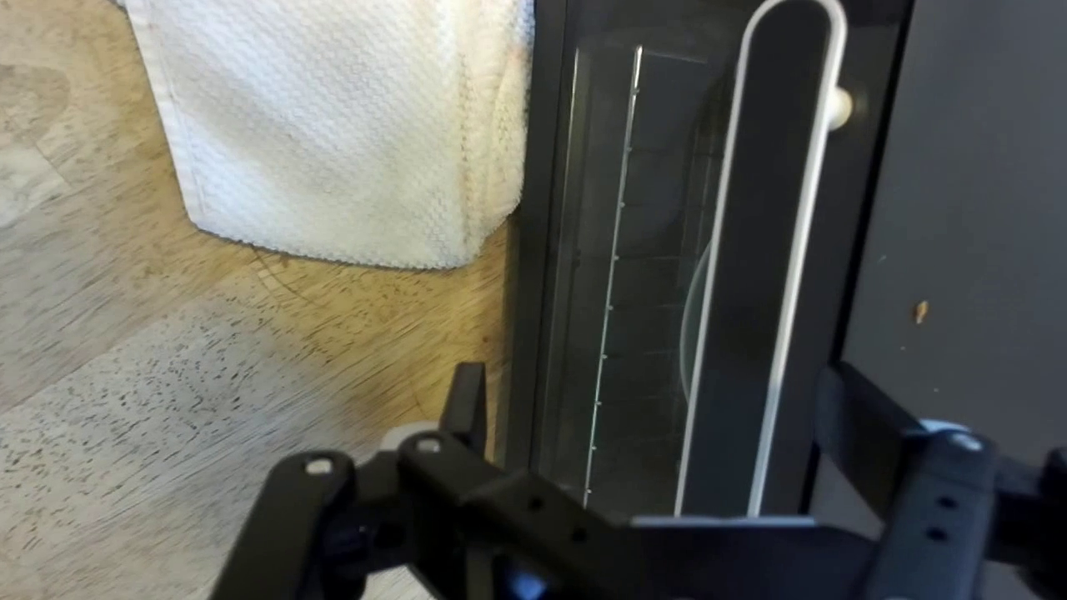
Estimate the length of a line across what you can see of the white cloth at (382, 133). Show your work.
True span ≈ 16.2 cm
Edges: (166, 133), (524, 133)
Span in the image = 524 - 166 = 358 px
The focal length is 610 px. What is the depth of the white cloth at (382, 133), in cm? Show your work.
Distance from the camera = focal length · true span / span in the image = 610 · 16.2 / 358 = 27.6 cm
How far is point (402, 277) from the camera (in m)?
0.328
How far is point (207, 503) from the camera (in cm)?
31.7
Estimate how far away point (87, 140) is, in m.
0.255
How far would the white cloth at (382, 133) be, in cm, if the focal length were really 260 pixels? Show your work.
Distance from the camera = focal length · true span / span in the image = 260 · 16.2 / 358 = 11.8 cm
